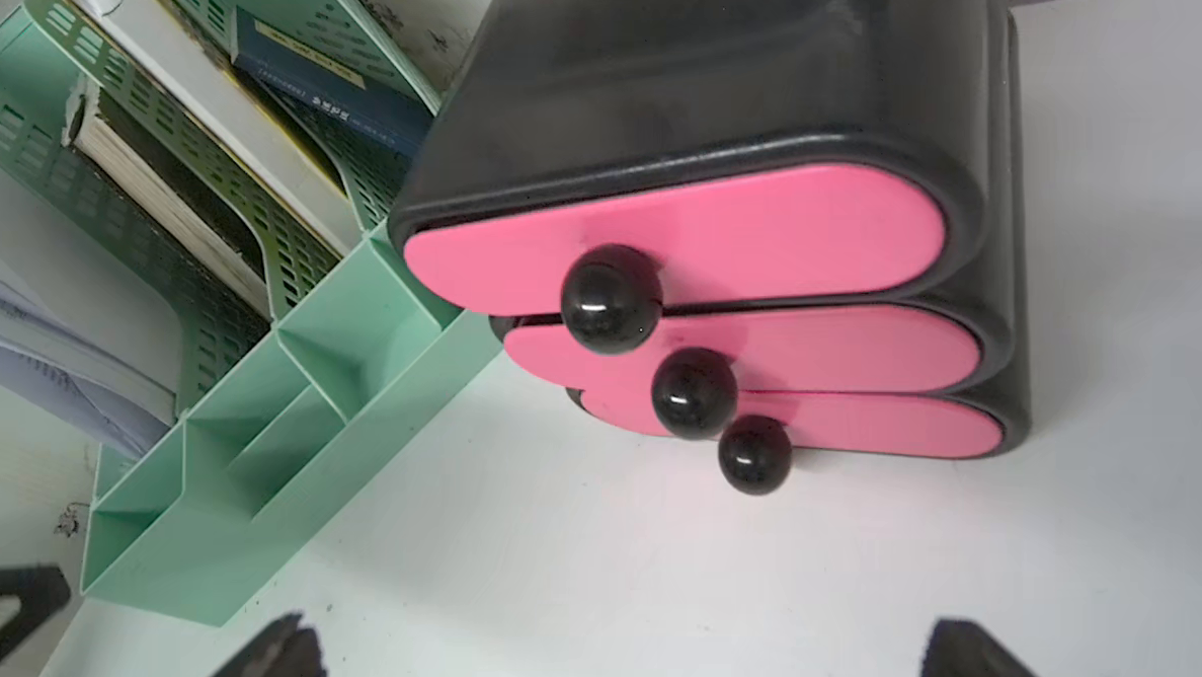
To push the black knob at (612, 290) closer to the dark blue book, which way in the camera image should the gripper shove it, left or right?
left
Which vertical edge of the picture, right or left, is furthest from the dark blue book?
right
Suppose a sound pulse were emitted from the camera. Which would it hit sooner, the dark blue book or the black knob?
the black knob
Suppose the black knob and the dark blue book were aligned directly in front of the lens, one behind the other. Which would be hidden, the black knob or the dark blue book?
the dark blue book
